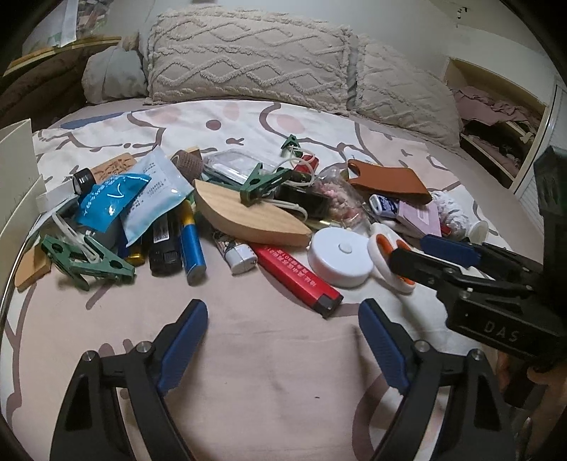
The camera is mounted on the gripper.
Operator: Compared to 40mm, is the red lighter near 292,274 wider? True or false?
Robot: False.
Operator: how far is it the bedsheet near 278,381 to the red lighter near 292,274
(Unit: millimetres)
Robot: It comes to 68mm.
Operator: how long is the red lighter near 292,274 actually, not in the image
(Unit: millimetres)
Robot: My estimate is 74mm.
